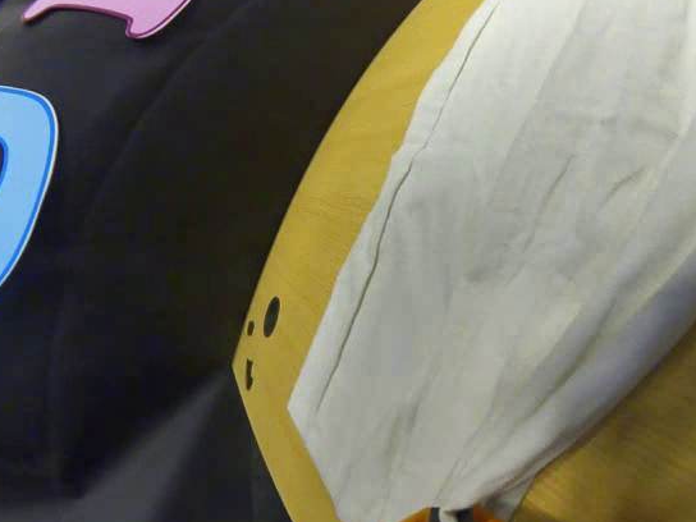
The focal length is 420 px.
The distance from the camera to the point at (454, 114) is 28.2 cm.
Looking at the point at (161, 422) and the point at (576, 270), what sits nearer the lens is the point at (576, 270).
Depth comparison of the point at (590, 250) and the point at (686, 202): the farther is the point at (590, 250).
